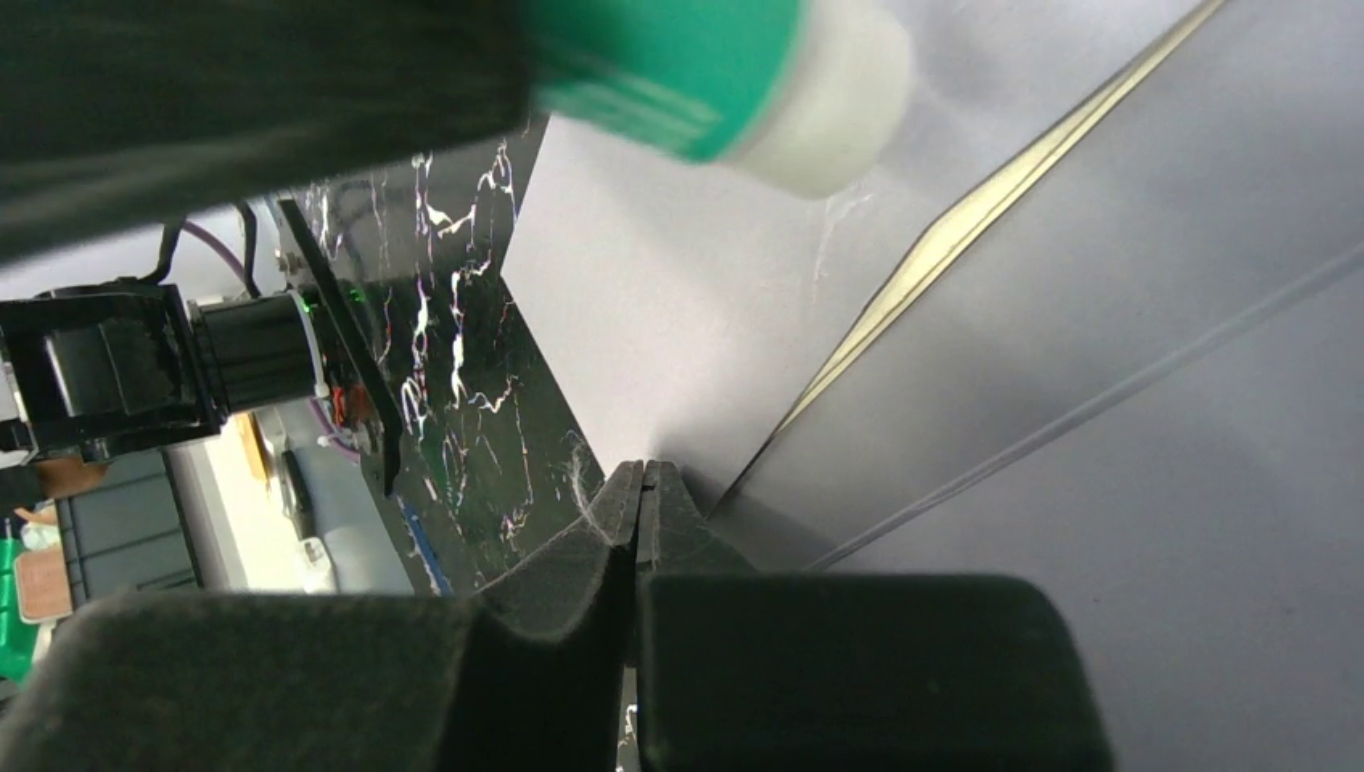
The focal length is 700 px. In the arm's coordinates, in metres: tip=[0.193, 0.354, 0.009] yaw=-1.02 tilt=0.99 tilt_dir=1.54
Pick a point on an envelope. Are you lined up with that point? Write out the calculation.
Envelope: at (692, 306)
Going straight down, the gripper lands at: (665, 468)
Offset right in the image ≈ 0.011 m
Offset up in the image ≈ 0.038 m
Image right, in the arm's axes = (cos(yaw), sin(yaw)) = (cos(-1.02), sin(-1.02)) = (0.523, -0.852)
Image up, in the arm's axes = (-sin(yaw), cos(yaw)) = (0.852, 0.523)
Move = offset right × image right + offset up × image up = 0.011 × (0.523, -0.852) + 0.038 × (0.852, 0.523) = (0.038, 0.011) m
Goal = tip + move = (0.193, 0.354) + (0.038, 0.011) = (0.231, 0.365) m
Distance to move = √(0.038² + 0.011²) = 0.040 m
Lined up (within 0.02 m)? 0.040 ≥ 0.02, so no
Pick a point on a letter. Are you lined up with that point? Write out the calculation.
Letter: at (981, 209)
Going straight down, the gripper lands at: (665, 468)
Offset right in the image ≈ 0.065 m
Offset up in the image ≈ 0.061 m
Image right, in the arm's axes = (cos(yaw), sin(yaw)) = (cos(-1.02), sin(-1.02)) = (0.523, -0.852)
Image up, in the arm's axes = (-sin(yaw), cos(yaw)) = (0.852, 0.523)
Move = offset right × image right + offset up × image up = 0.065 × (0.523, -0.852) + 0.061 × (0.852, 0.523) = (0.086, -0.023) m
Goal = tip + move = (0.193, 0.354) + (0.086, -0.023) = (0.279, 0.331) m
Distance to move = √(0.086² + (-0.023)²) = 0.089 m
Lined up (within 0.02 m)? 0.089 ≥ 0.02, so no
